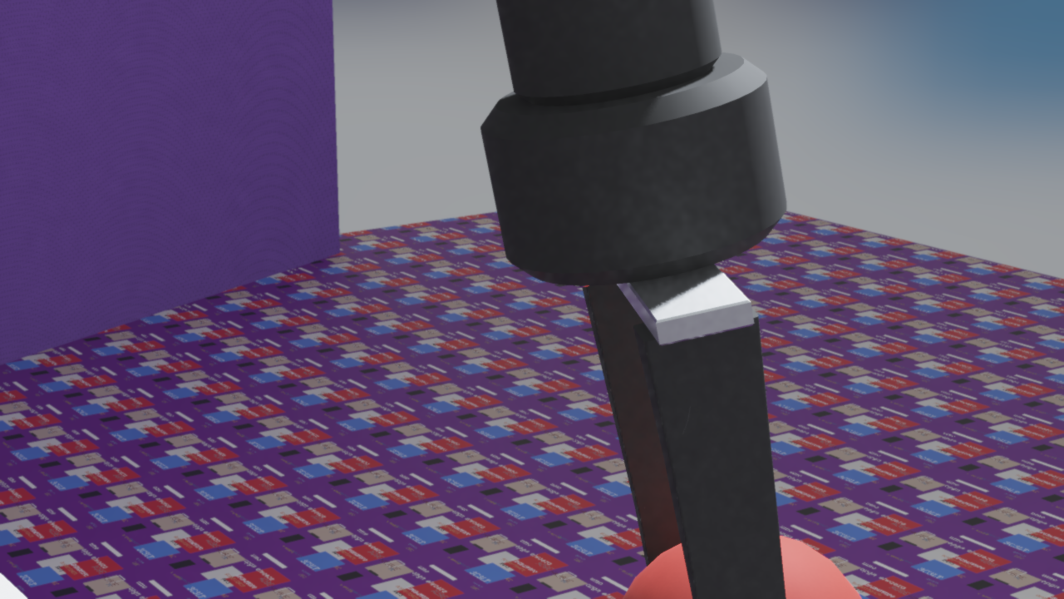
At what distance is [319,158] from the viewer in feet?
18.681

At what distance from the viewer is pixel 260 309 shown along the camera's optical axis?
16.980 feet

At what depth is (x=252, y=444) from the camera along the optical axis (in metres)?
4.066

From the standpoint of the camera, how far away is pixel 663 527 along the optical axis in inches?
21.40

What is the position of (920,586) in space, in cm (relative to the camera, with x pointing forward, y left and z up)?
(330.2, -67.3, -49.8)

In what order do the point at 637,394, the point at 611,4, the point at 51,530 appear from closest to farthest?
1. the point at 611,4
2. the point at 637,394
3. the point at 51,530

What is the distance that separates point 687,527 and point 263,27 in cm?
507.7

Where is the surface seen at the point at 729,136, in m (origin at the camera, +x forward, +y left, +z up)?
(0.445, -0.046, 0.038)

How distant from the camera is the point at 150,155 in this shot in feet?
16.543

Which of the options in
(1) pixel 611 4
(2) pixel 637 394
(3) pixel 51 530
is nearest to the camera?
(1) pixel 611 4

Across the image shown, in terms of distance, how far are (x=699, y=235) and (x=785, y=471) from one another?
3.493 metres

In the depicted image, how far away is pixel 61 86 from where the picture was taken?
4729mm

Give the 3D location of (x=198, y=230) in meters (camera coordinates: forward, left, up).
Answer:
(5.250, 0.920, 0.189)

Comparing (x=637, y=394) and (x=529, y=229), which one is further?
(x=637, y=394)

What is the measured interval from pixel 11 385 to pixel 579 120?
4.248 metres

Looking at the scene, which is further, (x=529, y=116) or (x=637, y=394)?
(x=637, y=394)

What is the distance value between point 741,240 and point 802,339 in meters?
4.461

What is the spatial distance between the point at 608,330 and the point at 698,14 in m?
0.113

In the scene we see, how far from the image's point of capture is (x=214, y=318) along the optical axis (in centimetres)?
509.2

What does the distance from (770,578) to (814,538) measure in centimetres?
312.8

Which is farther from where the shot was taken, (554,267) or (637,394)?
(637,394)

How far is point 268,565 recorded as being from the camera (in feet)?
11.190

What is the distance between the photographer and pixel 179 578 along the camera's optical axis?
335.3 cm
